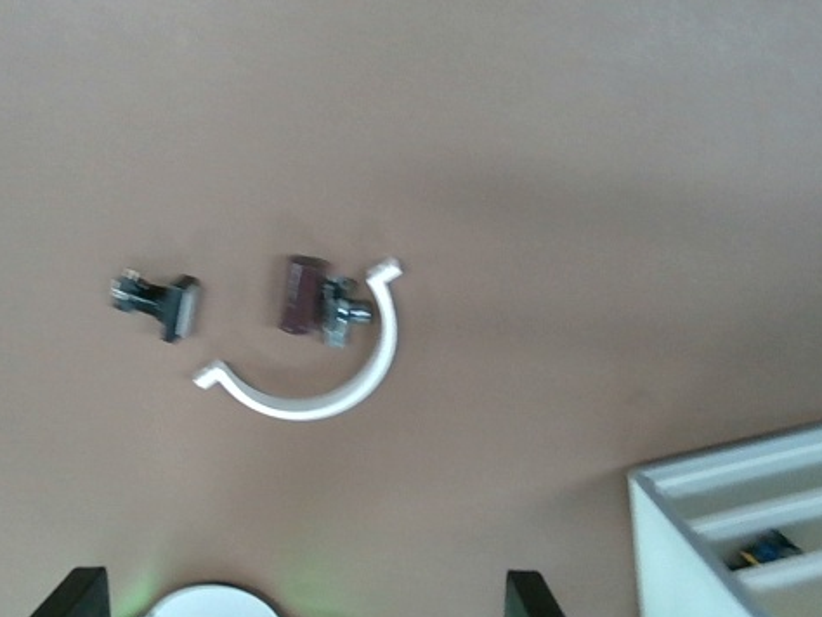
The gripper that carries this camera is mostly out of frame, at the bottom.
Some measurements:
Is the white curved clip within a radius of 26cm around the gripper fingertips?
no
